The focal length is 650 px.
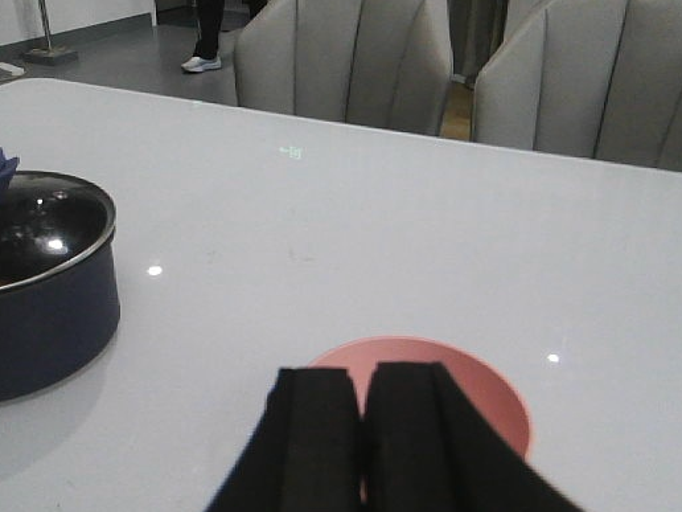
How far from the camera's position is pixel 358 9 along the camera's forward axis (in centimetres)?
140.6

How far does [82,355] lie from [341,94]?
1095mm

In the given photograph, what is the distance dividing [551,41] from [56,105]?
0.890m

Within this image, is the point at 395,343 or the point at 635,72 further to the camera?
the point at 635,72

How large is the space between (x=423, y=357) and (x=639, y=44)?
1040 millimetres

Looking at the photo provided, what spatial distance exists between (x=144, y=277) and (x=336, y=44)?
3.234ft

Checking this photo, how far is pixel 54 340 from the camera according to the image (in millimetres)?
439

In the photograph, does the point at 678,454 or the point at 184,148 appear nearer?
the point at 678,454

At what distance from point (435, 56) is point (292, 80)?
13.34 inches

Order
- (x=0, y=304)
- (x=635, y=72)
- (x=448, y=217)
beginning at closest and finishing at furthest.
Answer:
(x=0, y=304)
(x=448, y=217)
(x=635, y=72)

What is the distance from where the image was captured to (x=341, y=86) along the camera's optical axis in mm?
1451

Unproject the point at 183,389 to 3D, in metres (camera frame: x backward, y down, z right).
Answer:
(-0.458, 0.093, -0.110)

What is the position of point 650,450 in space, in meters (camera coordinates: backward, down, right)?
(-0.423, 0.124, 0.199)

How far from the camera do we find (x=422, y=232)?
0.676m

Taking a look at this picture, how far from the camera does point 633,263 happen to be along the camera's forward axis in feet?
2.070

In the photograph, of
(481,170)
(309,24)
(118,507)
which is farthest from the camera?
(309,24)

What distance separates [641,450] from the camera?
1.388 feet

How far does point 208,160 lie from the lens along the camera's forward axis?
0.827 meters

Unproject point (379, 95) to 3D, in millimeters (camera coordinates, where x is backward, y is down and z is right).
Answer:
(-1403, -347, 85)

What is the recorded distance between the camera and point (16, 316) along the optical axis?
41.0 centimetres

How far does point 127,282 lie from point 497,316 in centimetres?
32.0

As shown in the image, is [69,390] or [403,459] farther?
[69,390]

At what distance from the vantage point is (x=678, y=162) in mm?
1175
